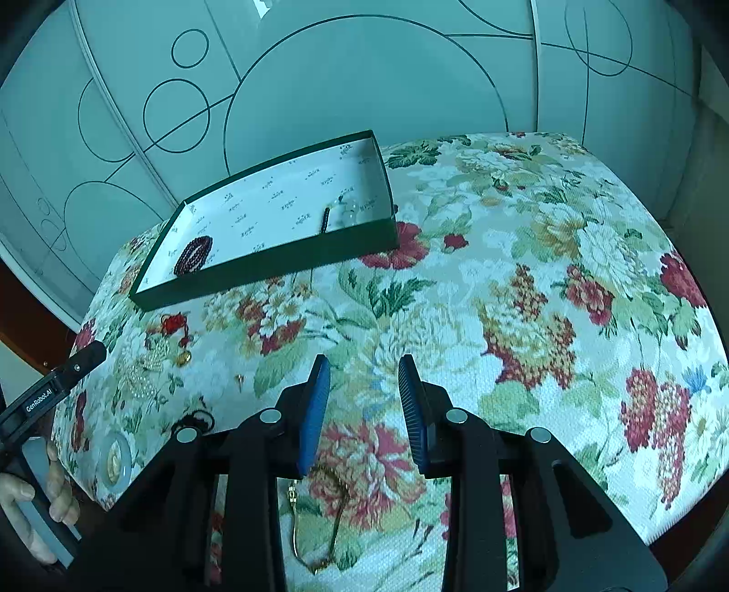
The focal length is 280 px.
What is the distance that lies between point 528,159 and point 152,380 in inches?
19.82

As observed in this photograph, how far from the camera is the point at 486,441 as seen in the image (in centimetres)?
6.4

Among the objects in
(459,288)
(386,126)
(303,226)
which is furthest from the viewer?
(386,126)

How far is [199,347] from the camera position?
0.227 m

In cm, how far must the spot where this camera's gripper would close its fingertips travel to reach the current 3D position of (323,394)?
3.4

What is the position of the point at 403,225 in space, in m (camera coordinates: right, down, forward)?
(0.036, -0.064, 0.254)

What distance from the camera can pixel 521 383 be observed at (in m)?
0.147

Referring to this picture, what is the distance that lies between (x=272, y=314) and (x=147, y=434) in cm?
17.9

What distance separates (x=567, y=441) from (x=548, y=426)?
18 mm

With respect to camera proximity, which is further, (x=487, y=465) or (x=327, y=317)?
(x=327, y=317)

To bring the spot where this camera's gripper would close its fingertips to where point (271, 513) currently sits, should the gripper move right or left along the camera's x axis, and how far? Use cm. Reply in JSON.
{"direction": "left", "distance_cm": 2.1}

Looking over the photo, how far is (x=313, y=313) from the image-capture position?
219mm

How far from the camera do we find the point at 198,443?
0.200ft

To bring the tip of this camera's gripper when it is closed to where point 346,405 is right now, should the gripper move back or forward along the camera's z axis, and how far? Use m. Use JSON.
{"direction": "forward", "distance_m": 0.038}

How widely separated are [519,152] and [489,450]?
37.1cm

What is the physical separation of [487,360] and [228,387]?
191 millimetres

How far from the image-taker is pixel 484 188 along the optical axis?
260 mm

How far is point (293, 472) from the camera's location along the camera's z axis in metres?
0.063

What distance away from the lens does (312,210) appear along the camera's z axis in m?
0.304

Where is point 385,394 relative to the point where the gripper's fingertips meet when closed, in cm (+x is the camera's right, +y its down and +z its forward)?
(1.2, 2.6, 3.7)

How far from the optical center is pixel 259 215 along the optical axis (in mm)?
332

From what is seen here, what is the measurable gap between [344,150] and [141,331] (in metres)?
0.364

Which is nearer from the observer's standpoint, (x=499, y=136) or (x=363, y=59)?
(x=363, y=59)

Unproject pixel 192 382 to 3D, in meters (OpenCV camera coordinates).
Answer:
(-0.151, 0.078, 0.205)

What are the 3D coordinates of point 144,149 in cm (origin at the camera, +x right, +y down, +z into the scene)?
(-42.8, -28.1, 36.3)

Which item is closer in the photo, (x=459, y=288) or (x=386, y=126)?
(x=459, y=288)

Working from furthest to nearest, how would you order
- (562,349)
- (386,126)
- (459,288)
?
(386,126) → (459,288) → (562,349)
